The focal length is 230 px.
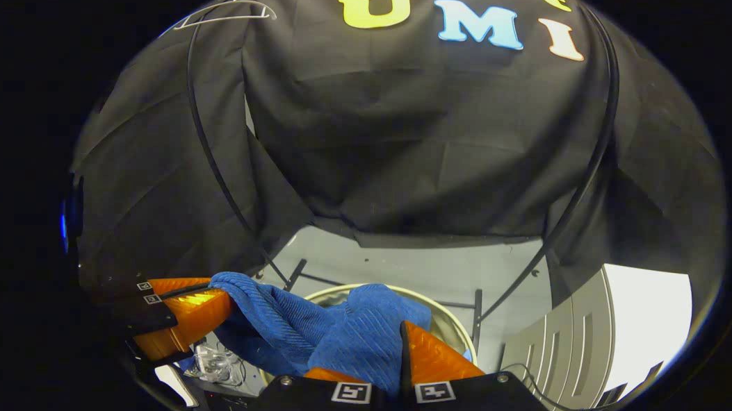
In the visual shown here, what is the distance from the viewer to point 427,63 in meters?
0.607

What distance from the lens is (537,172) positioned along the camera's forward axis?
0.693m

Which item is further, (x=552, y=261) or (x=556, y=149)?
(x=552, y=261)

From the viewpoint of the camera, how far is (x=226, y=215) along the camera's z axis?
0.771m

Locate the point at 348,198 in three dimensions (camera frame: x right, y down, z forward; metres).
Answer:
(-0.076, -0.033, 0.970)

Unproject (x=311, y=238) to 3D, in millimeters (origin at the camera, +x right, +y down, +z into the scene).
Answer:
(-255, 167, 993)

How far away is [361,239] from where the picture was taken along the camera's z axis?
0.957m

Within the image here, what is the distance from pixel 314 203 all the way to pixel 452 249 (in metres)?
0.676

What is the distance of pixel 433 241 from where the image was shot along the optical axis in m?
0.913

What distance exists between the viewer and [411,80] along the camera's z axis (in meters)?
0.652

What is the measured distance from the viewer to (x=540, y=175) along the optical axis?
2.280 feet

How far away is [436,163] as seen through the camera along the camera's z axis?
787 mm

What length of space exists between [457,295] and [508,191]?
511 millimetres

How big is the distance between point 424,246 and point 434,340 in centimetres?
83.1

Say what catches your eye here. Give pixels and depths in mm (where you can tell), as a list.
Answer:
- pale ribbed panel [570,344]
- laundry hamper [450,320]: 362 mm
- blue garment [336,327]

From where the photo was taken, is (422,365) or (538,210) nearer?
(422,365)

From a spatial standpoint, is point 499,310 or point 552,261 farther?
point 552,261

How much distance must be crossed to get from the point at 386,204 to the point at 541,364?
0.822m
